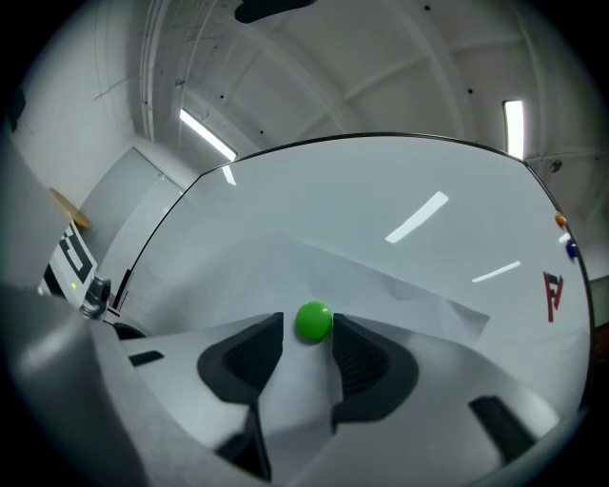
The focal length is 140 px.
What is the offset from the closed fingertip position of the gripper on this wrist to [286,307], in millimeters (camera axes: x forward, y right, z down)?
(15, -10, 5)

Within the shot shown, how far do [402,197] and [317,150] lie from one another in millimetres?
239

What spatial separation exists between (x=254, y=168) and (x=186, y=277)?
31.8 centimetres

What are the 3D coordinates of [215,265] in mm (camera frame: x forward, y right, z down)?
(187, -130, 34)

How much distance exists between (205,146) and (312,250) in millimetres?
3945

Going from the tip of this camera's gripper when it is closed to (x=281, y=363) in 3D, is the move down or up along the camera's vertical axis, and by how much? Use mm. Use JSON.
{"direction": "down", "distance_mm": 45}

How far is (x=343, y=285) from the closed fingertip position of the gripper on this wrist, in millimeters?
44

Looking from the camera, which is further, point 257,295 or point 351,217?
point 351,217

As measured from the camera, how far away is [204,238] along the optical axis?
243 millimetres

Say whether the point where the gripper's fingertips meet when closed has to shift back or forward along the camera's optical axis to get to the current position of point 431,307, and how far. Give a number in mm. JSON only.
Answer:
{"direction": "back", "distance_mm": 25}

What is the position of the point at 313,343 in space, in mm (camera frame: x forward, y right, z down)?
(97, 6, 78)

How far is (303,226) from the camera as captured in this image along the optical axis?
0.174 m

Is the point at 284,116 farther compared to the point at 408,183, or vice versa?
the point at 284,116

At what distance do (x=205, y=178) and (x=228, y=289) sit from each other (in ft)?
2.161

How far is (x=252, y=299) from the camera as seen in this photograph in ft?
0.451

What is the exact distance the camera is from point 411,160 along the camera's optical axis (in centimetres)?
18.9

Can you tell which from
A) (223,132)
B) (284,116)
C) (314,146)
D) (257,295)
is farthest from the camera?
(223,132)

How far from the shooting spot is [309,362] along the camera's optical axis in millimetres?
90

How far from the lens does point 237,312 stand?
0.438 feet

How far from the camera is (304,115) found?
2.032 meters

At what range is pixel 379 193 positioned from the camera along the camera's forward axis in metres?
0.167

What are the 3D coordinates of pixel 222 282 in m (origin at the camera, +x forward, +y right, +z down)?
(0.165, -0.106, 0.051)

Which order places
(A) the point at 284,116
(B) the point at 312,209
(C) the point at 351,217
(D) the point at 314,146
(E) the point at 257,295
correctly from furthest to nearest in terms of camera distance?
(A) the point at 284,116 > (D) the point at 314,146 > (B) the point at 312,209 > (C) the point at 351,217 > (E) the point at 257,295

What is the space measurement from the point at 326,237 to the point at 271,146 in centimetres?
335.6

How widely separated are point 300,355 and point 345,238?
11.5 cm

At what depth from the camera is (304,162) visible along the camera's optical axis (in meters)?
0.286

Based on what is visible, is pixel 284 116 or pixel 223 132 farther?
pixel 223 132
